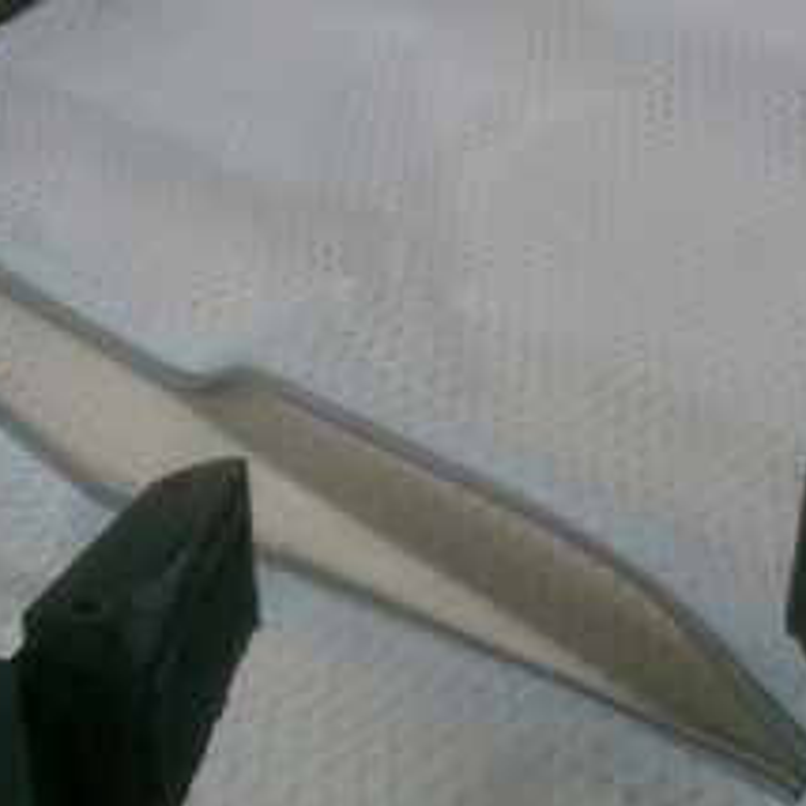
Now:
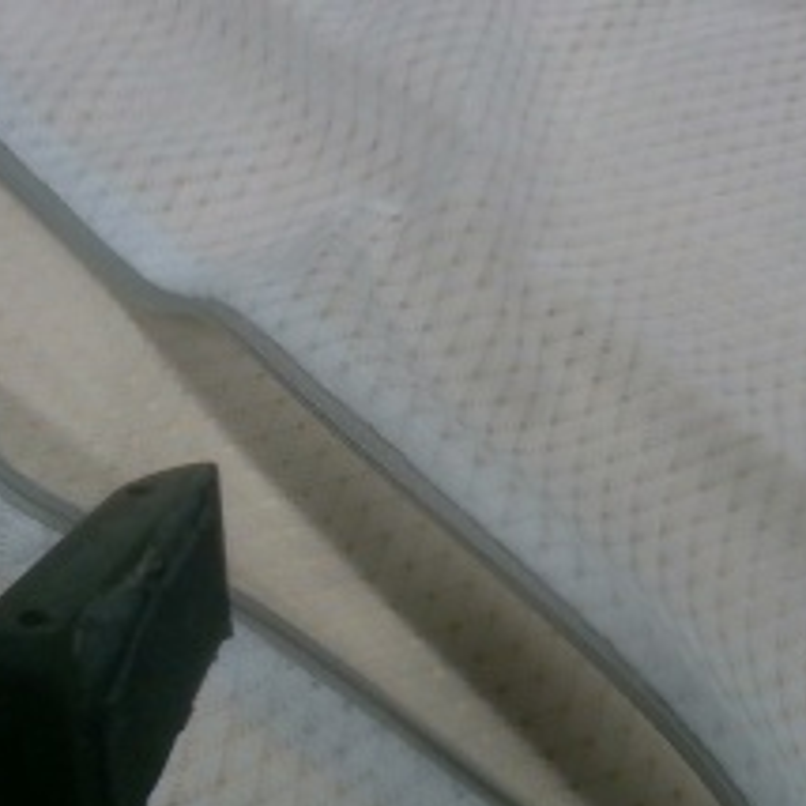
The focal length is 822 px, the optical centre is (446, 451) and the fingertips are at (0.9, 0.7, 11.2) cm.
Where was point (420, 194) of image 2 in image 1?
[366, 270]
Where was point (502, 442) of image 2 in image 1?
[461, 420]
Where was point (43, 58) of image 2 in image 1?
[84, 246]
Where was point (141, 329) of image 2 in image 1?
[189, 407]
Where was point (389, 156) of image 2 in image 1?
[340, 251]
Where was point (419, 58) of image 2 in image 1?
[347, 180]
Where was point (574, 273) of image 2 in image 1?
[491, 299]
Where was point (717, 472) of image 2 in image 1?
[628, 410]
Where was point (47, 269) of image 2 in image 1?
[115, 382]
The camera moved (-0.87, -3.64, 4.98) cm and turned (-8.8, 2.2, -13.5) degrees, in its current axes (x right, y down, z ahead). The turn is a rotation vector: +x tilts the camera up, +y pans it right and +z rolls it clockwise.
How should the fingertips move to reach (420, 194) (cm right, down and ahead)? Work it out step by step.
In image 1: (366, 270)
Lens distortion: small
Without the rotation = (366, 270) rotated by (8.8, -2.2, 13.5) degrees = (392, 114)
Shift in y = 114 − 194 = -80 px
Pixels from centre = 114 − 451 = -337 px
Depth = (focal length × move down − pixels from centre × move ahead) / shift = (822 × (-3.64) − (-337) × 4.98) / (-80) = (-2992.08 − (-1678.26)) / (-80) = -1313.82 / (-80) = 16.4 cm
Right of the camera = (x − centre x) × depth / focal length = (420 − 446) × 16.4 / 822 = -0.5 cm
Down from the camera = (y − centre y) × depth / focal length = (194 − 451) × 16.4 / 822 = -5.1 cm
From the fingertips = (right, down, depth) − fingertips = (-0.5, -5.1, 16.4) − (0.9, 0.7, 11.2) = (-1.4, -5.8, 5.2) cm
Between the fingers? no
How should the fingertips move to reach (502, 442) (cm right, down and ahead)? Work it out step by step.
In image 1: (461, 420)
Lens distortion: small
Without the rotation = (461, 420) rotated by (8.8, -2.2, 13.5) degrees = (452, 294)
Shift in y = 294 − 442 = -148 px
Pixels from centre = 294 − 451 = -157 px
Depth = (focal length × move down − pixels from centre × move ahead) / shift = (822 × (-3.64) − (-157) × 4.98) / (-148) = (-2992.08 − (-781.86)) / (-148) = -2210.22 / (-148) = 14.9 cm
Right of the camera = (x − centre x) × depth / focal length = (502 − 446) × 14.9 / 822 = 1.0 cm
Down from the camera = (y − centre y) × depth / focal length = (442 − 451) × 14.9 / 822 = -0.2 cm
From the fingertips = (right, down, depth) − fingertips = (1.0, -0.2, 14.9) − (0.9, 0.7, 11.2) = (0.1, -0.9, 3.7) cm
Between the fingers? no
